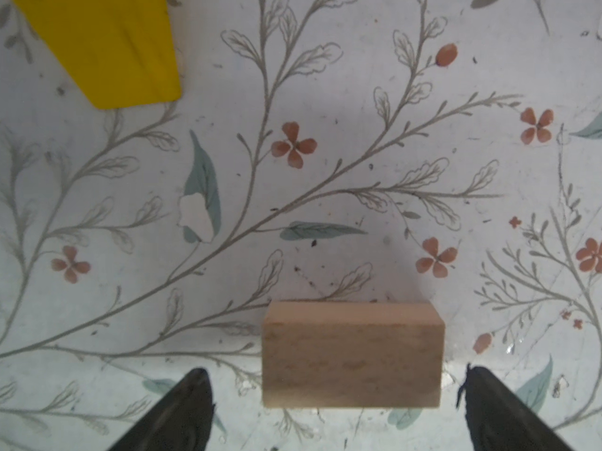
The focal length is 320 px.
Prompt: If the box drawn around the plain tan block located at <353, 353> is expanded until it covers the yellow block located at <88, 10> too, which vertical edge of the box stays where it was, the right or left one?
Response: right

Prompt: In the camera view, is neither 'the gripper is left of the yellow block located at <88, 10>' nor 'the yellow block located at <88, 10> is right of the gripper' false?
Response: no

